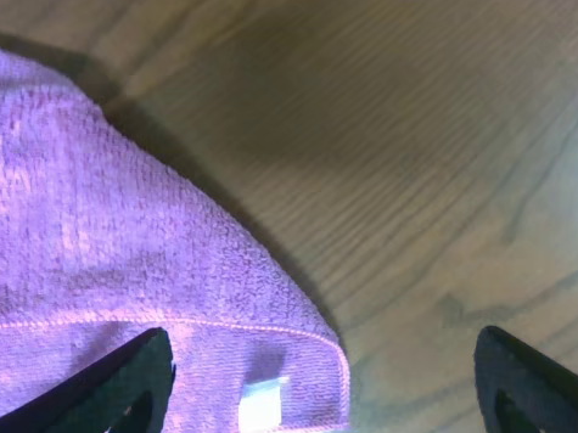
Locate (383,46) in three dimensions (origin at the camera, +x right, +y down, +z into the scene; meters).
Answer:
(0.053, -0.094, 0.213)

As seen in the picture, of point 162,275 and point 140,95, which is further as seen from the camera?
point 140,95

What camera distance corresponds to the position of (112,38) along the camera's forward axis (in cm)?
20.8

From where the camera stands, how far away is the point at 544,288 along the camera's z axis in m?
0.213

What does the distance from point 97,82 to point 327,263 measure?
151 millimetres

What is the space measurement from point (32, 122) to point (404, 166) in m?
0.177

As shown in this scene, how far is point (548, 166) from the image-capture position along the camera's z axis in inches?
8.45

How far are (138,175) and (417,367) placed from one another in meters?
0.172

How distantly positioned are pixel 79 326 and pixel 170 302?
0.046 meters

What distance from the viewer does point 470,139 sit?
0.213m

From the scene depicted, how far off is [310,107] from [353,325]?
119 millimetres

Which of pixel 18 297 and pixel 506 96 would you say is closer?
pixel 18 297

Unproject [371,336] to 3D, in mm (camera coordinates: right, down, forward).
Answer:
(45, 64, 209)

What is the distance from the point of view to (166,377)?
0.094 metres

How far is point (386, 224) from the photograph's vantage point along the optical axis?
0.691 feet

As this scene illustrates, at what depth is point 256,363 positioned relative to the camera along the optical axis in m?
0.198

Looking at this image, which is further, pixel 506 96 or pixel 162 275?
pixel 506 96

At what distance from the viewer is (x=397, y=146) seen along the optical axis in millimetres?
212

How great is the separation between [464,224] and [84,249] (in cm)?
19.2

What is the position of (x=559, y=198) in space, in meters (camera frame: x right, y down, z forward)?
(0.155, -0.010, 0.214)

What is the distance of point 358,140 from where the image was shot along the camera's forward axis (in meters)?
0.211
